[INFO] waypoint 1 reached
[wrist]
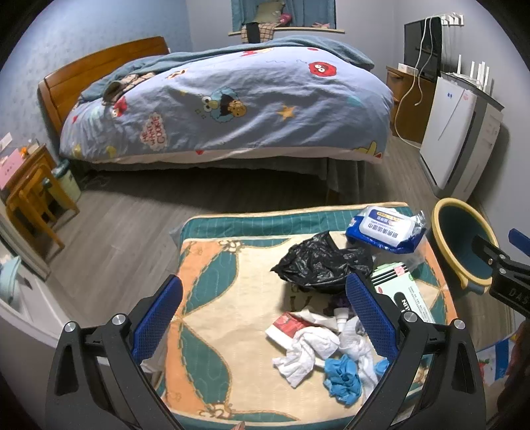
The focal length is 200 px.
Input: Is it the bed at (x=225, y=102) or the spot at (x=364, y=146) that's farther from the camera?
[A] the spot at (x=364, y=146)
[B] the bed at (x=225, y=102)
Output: B
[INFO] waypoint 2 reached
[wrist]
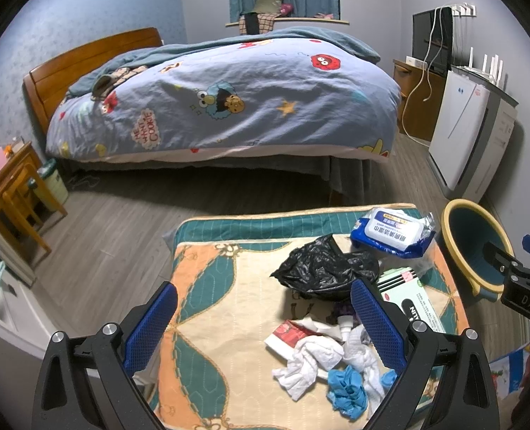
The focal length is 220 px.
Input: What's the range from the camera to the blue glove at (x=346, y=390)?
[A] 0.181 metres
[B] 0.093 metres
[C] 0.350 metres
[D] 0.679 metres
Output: A
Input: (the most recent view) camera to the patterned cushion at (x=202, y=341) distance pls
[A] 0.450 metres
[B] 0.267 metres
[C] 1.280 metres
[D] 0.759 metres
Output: B
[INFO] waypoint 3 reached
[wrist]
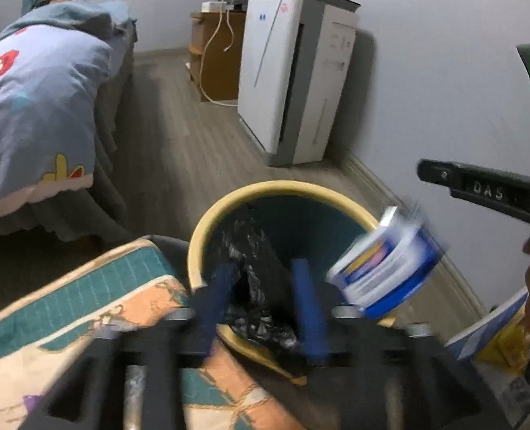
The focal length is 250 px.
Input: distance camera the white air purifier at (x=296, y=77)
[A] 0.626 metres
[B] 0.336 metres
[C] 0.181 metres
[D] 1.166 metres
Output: A
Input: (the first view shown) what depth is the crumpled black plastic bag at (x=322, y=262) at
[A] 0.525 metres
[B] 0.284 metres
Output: B
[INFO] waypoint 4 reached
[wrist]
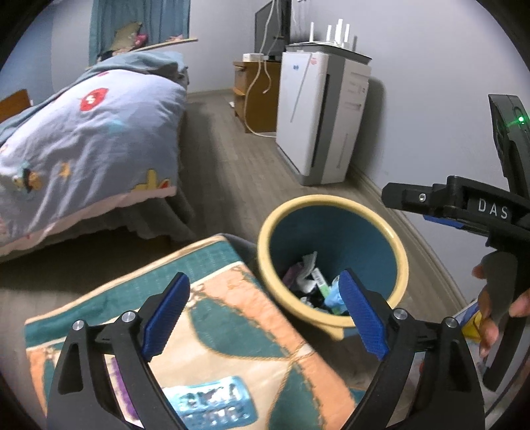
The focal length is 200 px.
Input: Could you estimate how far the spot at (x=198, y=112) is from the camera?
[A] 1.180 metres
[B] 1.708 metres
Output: B
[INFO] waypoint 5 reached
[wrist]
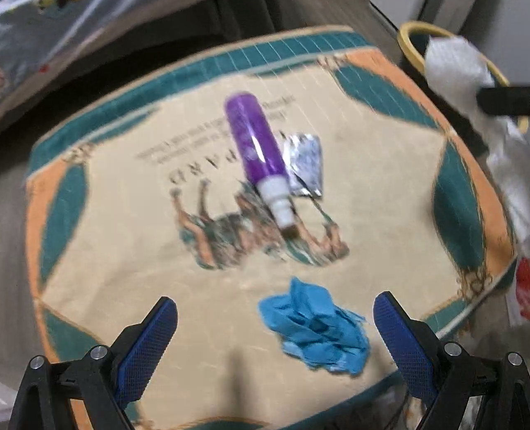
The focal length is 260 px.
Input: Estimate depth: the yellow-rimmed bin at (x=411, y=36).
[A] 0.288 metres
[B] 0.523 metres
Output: A
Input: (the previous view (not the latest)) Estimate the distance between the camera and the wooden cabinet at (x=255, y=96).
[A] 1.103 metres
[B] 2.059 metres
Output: A
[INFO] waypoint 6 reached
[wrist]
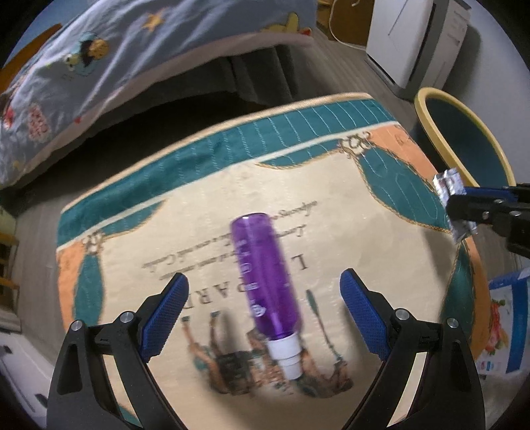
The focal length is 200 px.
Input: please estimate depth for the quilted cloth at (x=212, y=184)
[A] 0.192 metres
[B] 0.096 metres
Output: A
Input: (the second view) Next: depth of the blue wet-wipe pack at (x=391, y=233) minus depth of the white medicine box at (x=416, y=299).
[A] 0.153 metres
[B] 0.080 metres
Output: B
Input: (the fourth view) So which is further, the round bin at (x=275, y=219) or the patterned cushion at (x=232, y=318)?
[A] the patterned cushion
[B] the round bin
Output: B
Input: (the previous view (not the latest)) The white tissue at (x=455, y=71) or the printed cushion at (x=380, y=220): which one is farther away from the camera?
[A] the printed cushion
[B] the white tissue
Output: A
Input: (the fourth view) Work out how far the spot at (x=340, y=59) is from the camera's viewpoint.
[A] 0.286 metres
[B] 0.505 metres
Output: B
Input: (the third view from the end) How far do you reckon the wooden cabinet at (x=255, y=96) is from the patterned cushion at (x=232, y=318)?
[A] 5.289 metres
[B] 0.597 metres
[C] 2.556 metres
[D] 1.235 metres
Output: D
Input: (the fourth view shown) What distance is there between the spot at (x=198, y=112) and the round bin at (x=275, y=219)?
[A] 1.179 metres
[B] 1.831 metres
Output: B
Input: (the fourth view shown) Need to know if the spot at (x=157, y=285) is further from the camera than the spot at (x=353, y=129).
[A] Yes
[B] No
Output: B
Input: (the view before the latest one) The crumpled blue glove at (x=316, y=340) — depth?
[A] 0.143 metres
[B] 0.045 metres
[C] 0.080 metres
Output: A
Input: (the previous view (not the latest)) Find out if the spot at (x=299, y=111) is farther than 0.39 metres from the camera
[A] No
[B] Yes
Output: A
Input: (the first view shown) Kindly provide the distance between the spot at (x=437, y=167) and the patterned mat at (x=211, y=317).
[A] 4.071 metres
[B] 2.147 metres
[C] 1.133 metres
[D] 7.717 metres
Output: C
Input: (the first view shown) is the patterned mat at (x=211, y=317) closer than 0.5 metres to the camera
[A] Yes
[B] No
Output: A
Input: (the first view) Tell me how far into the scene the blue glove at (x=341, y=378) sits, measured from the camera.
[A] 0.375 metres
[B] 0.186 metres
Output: B
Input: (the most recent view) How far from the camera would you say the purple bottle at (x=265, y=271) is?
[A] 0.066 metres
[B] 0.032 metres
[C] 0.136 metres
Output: C
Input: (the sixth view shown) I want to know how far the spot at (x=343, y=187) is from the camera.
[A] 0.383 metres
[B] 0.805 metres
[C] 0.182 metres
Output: C
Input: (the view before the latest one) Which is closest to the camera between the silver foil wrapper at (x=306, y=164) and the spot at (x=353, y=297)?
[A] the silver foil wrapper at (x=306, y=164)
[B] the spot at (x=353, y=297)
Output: B
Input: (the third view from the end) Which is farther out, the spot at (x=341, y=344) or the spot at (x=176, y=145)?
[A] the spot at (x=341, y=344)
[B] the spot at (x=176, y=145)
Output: A
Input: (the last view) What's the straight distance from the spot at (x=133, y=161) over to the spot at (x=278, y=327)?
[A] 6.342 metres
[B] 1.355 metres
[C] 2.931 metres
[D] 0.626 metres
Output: D
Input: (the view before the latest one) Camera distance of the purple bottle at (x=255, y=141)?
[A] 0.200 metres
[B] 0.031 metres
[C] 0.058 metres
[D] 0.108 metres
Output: A
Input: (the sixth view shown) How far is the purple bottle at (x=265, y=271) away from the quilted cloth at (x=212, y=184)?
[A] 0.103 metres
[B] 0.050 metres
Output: A
